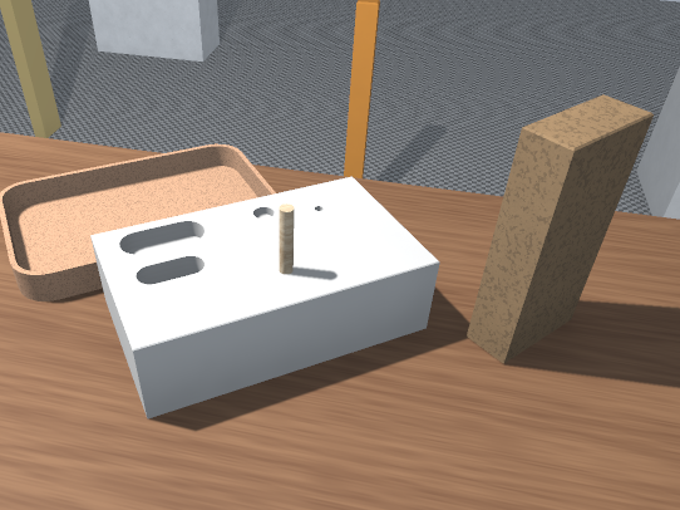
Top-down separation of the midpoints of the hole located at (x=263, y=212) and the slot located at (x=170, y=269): 6.5 centimeters
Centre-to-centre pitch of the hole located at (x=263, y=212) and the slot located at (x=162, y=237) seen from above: 5.5 centimeters
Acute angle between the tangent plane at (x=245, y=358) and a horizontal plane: 90 degrees
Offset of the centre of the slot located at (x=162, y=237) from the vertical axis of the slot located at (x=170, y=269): 2.8 centimeters
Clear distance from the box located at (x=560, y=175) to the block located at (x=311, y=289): 2.1 centimeters
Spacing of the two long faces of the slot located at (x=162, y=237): 1.9 centimeters
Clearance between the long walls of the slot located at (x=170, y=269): 1.4 centimeters
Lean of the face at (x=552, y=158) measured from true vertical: 0 degrees
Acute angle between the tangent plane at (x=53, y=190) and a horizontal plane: 90 degrees
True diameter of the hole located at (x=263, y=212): 1.1 centimeters
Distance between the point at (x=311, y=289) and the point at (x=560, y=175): 11.3 centimeters
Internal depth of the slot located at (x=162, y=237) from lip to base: 0.9 centimeters
